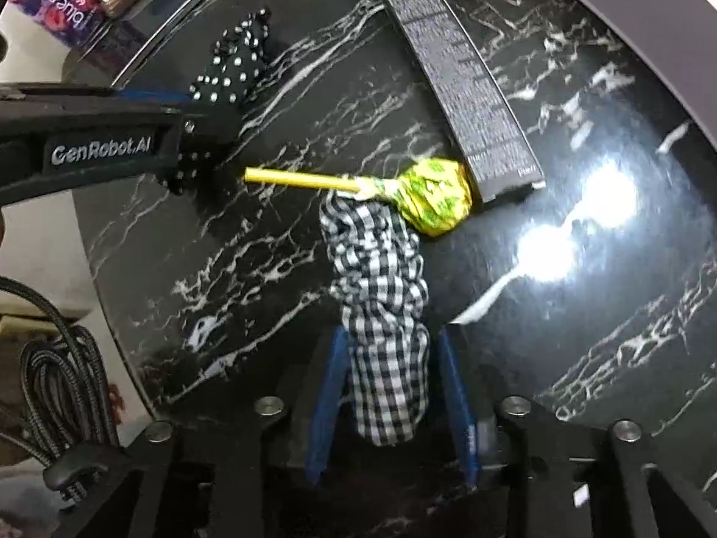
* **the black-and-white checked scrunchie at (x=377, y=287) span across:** 2.8 cm
